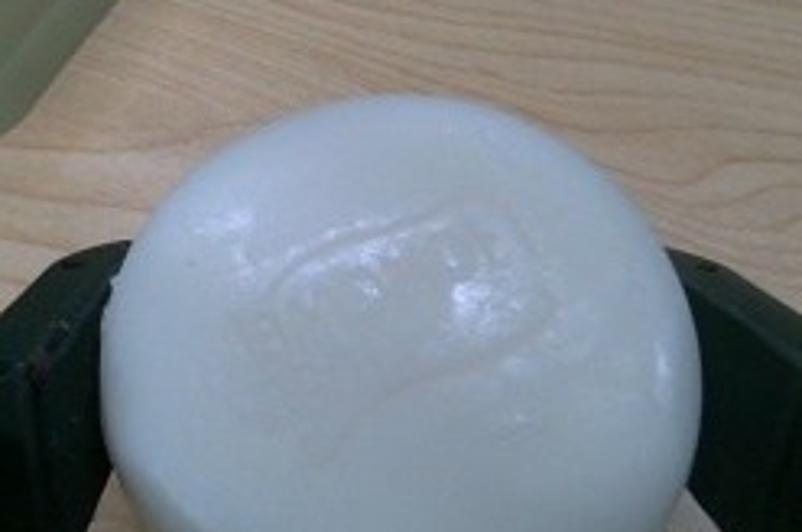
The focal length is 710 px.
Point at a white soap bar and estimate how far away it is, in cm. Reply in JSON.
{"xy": [401, 355], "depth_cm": 7.0}
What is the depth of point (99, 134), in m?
0.15
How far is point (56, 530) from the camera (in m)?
0.07
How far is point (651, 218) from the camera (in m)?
0.14
